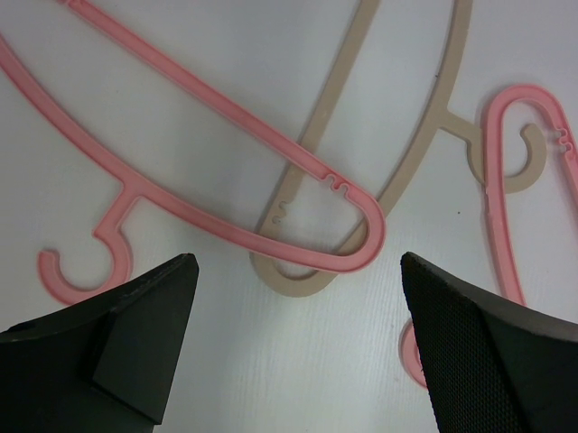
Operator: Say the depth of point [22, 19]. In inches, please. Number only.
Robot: 11.9
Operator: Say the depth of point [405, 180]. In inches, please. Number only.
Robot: 13.0
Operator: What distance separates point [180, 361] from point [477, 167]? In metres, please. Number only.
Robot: 0.329
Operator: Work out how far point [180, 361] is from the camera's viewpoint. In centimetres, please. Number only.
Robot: 31.2
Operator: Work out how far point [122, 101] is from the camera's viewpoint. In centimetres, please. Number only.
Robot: 30.9
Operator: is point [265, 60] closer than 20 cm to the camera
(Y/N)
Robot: N
